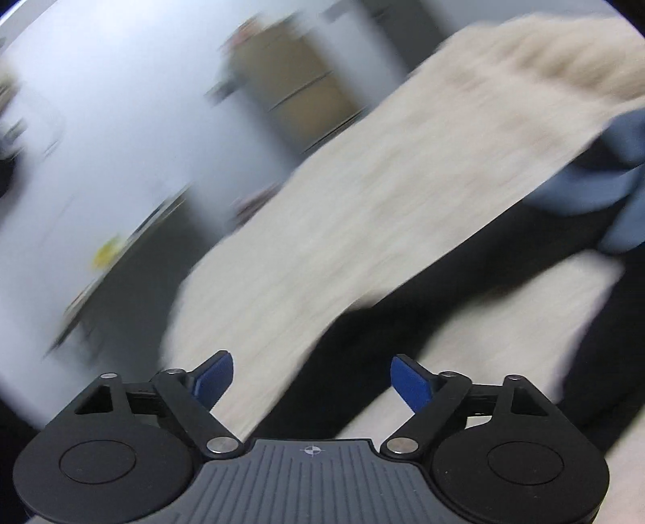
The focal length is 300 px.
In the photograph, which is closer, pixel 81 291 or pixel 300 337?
pixel 300 337

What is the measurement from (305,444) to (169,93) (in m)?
1.71

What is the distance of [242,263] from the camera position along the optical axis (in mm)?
697

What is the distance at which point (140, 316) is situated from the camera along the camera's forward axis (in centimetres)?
147.7

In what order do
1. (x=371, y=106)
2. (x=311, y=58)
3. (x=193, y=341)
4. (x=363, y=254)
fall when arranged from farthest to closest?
(x=371, y=106) → (x=311, y=58) → (x=193, y=341) → (x=363, y=254)

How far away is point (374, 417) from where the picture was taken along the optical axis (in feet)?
0.85

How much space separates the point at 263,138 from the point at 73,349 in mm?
1523

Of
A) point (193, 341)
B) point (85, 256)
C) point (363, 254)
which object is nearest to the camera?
point (363, 254)

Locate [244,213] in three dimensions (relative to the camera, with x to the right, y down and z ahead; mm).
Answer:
(-322, -359, 1394)

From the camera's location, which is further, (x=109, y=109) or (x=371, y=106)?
(x=371, y=106)

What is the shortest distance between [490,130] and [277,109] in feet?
3.07

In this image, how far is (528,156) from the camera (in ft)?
1.08

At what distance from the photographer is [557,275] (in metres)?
0.21

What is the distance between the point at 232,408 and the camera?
357 millimetres

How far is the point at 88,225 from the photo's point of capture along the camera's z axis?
1237 mm

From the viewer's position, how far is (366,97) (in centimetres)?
158.0

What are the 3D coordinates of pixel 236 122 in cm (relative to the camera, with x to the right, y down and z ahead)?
(-39.2, -86.9, 138.8)

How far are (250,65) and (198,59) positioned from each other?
511mm

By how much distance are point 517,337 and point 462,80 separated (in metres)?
0.73

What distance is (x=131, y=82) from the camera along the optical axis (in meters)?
1.10

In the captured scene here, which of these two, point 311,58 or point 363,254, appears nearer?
point 363,254

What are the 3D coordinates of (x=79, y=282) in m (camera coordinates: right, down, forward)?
(-1.254, -0.035, 1.290)

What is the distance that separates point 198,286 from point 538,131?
828 mm
